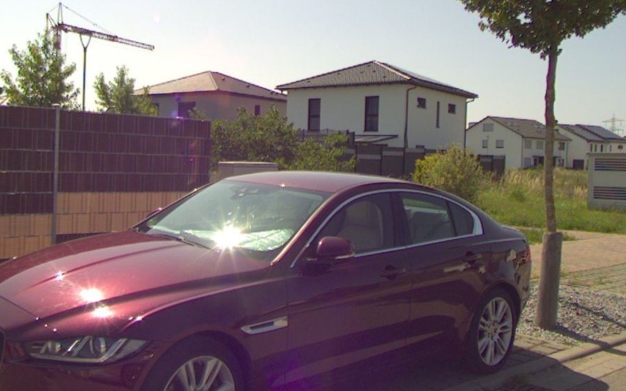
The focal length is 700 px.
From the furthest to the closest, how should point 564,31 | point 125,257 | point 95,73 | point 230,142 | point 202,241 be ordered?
point 95,73 → point 230,142 → point 564,31 → point 202,241 → point 125,257

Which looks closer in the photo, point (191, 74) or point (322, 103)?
point (322, 103)

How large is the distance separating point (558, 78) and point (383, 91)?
124 feet

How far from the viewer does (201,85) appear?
52341 millimetres

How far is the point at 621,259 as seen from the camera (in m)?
11.7

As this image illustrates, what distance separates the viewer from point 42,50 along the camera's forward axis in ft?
57.1

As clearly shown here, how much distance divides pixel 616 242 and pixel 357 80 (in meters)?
32.9

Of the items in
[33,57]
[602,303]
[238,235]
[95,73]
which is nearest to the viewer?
[238,235]

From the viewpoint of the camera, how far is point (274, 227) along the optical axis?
567 cm

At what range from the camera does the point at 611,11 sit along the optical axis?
8896mm

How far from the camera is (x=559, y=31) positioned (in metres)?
7.90

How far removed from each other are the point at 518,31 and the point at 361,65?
41.8 m

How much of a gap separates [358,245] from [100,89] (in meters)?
25.1

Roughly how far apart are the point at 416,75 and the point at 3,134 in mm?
42585

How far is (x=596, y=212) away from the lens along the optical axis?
19195mm

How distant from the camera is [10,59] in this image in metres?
17.4

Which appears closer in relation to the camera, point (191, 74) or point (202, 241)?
point (202, 241)

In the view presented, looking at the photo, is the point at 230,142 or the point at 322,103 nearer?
the point at 230,142

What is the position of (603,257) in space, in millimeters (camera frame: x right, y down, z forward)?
(4366, 902, 11647)

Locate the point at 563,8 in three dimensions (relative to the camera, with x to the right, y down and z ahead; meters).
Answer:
(2.74, -2.02, 8.31)

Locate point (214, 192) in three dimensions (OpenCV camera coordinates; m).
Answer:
(-0.76, -0.02, 5.28)

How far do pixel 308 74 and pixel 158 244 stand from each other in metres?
46.2

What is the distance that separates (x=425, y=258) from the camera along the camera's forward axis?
4726 mm
